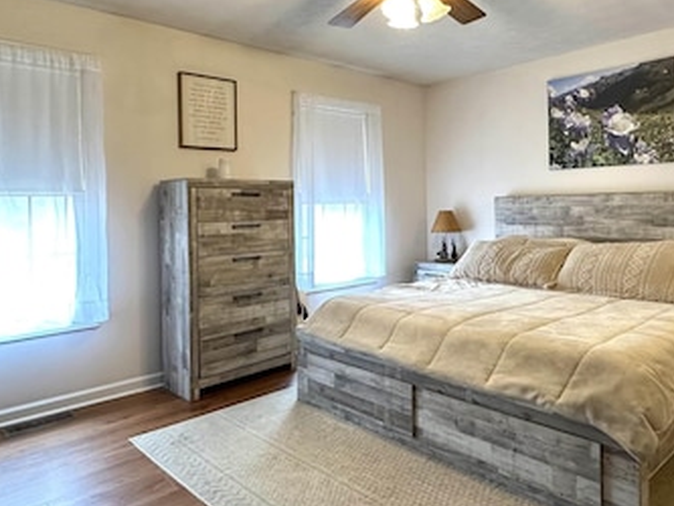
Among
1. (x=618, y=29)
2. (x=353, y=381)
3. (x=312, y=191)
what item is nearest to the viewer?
(x=353, y=381)

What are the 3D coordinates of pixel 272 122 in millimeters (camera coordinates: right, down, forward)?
(-506, -1097, 4244)

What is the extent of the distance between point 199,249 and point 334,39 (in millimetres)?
1856

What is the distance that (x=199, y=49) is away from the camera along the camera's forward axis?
3856 millimetres

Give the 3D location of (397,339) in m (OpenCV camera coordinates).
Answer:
(0.33, 0.42, 2.62)

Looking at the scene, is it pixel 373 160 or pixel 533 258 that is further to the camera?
pixel 373 160

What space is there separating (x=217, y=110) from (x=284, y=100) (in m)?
0.60

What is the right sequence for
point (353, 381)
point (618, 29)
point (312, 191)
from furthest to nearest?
point (312, 191) > point (618, 29) > point (353, 381)

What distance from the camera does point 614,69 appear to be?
3.70 metres

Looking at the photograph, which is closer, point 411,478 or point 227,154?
point 411,478

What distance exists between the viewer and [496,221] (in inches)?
180

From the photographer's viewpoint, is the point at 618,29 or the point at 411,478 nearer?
the point at 411,478

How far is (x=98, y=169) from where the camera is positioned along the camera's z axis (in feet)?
11.5

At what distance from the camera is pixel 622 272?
3.10 m

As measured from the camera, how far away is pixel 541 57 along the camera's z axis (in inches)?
163

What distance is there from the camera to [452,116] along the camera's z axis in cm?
503

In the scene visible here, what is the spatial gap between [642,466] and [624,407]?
0.72 ft

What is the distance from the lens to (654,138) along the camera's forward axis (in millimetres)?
3548

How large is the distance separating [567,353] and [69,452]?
8.26ft

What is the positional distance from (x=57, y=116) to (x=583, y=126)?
150 inches

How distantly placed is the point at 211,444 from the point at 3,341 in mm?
1413

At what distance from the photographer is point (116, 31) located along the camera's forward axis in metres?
3.53

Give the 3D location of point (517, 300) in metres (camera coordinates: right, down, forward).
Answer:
(1.12, 0.28, 3.06)
